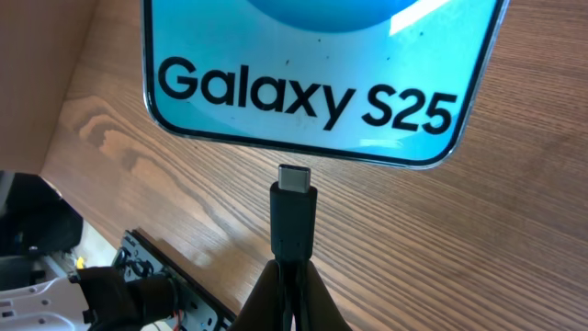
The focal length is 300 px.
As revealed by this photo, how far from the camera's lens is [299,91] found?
0.067m

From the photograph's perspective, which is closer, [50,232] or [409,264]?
[409,264]

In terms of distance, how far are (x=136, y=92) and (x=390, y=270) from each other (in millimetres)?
543

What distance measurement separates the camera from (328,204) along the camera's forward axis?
367 millimetres

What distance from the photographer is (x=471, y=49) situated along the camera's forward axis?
0.063 m

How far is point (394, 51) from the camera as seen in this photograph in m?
0.064

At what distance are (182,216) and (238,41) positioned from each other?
1.505ft

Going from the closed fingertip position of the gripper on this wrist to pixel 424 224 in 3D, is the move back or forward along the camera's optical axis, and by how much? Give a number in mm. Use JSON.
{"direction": "forward", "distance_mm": 219}

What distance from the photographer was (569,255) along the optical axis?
258 millimetres

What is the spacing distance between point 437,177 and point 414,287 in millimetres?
118

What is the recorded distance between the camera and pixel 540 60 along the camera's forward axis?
28.5cm

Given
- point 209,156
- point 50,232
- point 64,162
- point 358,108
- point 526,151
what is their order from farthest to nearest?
point 50,232 → point 64,162 → point 209,156 → point 526,151 → point 358,108

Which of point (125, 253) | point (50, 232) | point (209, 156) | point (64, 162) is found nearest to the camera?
point (209, 156)

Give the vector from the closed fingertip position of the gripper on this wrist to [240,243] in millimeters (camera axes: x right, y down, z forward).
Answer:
(-71, 76, 325)

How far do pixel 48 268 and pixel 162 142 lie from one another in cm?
228.6

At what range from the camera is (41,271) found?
6.822ft

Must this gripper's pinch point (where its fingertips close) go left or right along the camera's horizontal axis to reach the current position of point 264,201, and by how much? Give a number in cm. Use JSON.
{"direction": "left", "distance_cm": 3.7}

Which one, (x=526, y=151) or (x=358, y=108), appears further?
(x=526, y=151)

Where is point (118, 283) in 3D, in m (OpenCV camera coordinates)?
(-0.209, 0.144, 0.358)

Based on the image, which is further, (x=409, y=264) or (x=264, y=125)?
(x=409, y=264)

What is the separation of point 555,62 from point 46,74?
2.932 ft

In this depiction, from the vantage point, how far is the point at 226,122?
6.9 centimetres

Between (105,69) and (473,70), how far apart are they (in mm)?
745

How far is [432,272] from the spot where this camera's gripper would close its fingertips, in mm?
267

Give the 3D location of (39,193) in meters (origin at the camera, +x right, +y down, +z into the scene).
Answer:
(-1.589, 0.183, 1.866)

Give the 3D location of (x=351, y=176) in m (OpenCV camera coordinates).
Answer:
(0.072, 0.015, 0.357)

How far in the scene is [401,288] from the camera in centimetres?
31.7
